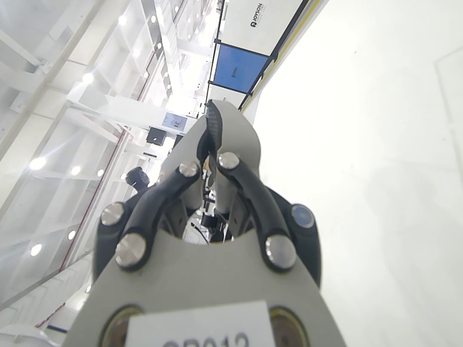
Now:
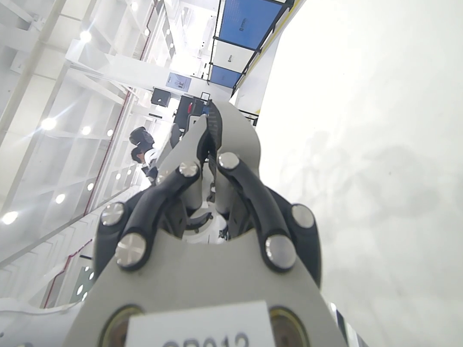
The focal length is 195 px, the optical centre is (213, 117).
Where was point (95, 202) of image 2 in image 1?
[75, 254]
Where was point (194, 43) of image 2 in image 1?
[190, 85]
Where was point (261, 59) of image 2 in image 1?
[252, 102]
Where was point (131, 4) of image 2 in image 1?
[133, 50]
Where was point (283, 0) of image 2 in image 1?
[268, 54]
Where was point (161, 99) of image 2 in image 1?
[157, 138]
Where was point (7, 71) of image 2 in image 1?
[6, 110]
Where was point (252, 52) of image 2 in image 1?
[244, 95]
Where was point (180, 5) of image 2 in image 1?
[178, 52]
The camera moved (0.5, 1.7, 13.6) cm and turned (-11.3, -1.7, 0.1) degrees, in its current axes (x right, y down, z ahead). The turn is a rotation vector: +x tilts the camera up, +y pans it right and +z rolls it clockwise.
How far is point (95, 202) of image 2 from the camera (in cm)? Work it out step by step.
Match in image 1: (75, 254)
Lens distortion: small
With the camera's turn undone = (75, 254) rotated by (11.3, 1.7, -0.1) degrees = (97, 201)
Shift in x = 97 − 95 = 2 px, too small to triangulate
Depth by eye ≈ 765.6 cm
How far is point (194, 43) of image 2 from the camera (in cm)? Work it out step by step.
Match in image 1: (190, 85)
Lens distortion: small
With the camera's turn undone = (190, 85) rotated by (11.3, 1.7, -0.1) degrees = (195, 44)
Shift in x = 195 − 194 = 1 px, too small to triangulate
Depth by eye ≈ 856.1 cm
